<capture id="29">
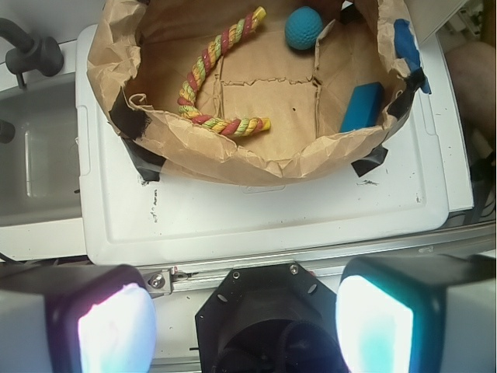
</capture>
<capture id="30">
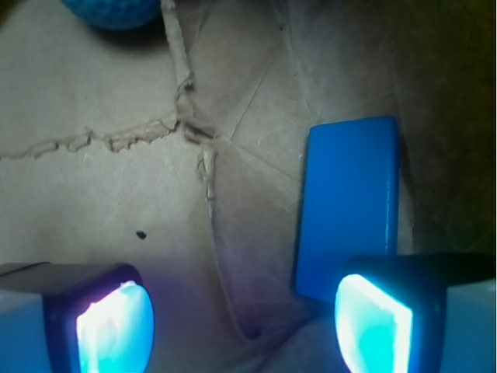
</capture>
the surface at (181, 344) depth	9.7 centimetres
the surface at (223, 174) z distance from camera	10.7 centimetres
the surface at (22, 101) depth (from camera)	9.5 centimetres
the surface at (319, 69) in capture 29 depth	28.7 centimetres
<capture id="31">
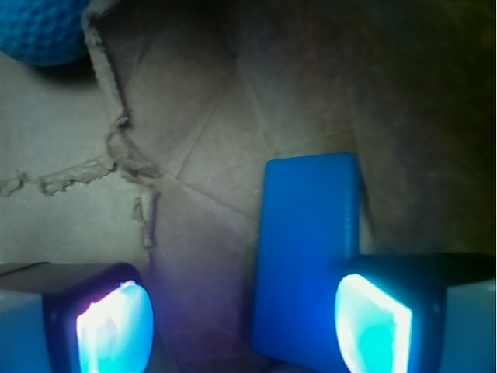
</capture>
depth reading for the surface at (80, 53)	9.0 centimetres
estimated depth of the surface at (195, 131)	10.5 centimetres
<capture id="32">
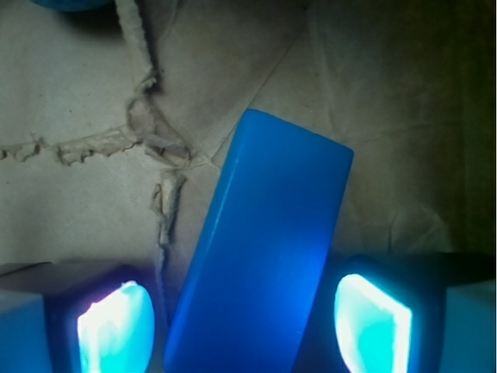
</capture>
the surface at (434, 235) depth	9.3 centimetres
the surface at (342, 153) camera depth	7.9 centimetres
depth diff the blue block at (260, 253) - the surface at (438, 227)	-2.0 centimetres
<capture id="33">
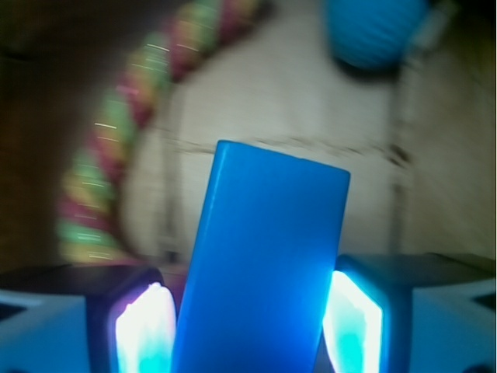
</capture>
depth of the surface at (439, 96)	14.7 centimetres
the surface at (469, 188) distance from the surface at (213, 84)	17.0 centimetres
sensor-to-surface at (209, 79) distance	15.1 centimetres
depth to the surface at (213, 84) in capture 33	15.1 centimetres
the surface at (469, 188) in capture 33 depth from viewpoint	14.6 centimetres
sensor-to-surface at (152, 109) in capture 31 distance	10.3 centimetres
